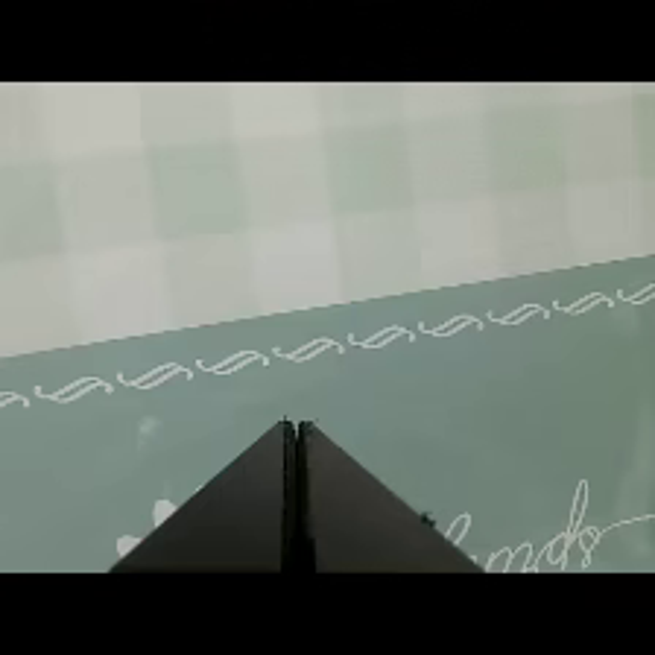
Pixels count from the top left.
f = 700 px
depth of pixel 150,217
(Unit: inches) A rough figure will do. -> 12 inches
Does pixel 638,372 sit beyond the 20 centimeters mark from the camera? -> yes
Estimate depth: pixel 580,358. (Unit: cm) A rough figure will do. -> 35 centimeters
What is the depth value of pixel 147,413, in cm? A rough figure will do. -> 31 centimeters
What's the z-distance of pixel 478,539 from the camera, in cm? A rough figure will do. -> 34 centimeters
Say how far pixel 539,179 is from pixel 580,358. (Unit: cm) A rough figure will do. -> 9 centimeters
